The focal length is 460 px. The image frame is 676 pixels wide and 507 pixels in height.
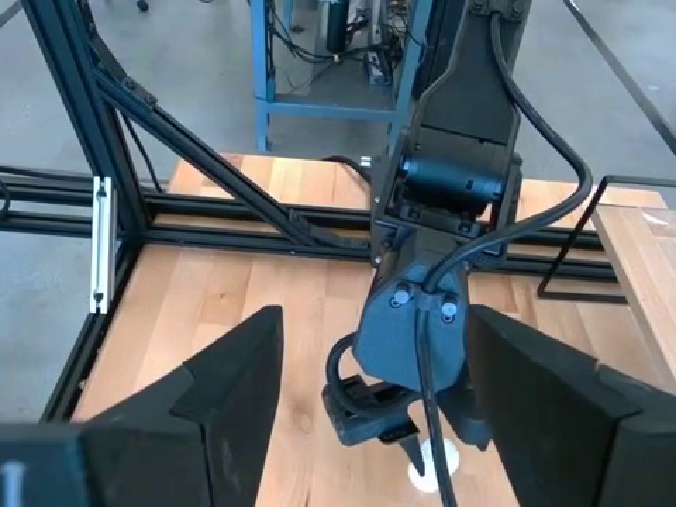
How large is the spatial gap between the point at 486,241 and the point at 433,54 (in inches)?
62.23

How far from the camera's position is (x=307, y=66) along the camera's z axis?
6.911 ft

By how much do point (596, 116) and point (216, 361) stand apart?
291.1 cm

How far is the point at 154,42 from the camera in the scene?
8.572 ft

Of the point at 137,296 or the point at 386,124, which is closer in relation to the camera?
the point at 137,296

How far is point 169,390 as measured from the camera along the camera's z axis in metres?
0.064

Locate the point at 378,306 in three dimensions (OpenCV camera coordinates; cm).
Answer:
(2.1, 2.7, 23.4)

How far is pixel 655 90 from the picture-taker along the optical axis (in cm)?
271.6

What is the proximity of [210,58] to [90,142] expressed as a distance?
2.354m

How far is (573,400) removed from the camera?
6.6 cm

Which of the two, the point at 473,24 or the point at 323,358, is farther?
the point at 323,358

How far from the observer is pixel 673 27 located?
11.045 ft

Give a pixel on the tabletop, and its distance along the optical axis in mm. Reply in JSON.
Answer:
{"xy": [496, 482], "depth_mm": 428}

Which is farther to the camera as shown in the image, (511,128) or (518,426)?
(511,128)

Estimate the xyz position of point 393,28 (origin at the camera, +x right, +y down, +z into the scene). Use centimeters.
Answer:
(26.2, -106.3, 211.7)

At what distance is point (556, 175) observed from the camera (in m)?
2.085

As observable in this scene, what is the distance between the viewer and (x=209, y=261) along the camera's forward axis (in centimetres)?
56.9

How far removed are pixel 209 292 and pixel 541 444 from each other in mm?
501
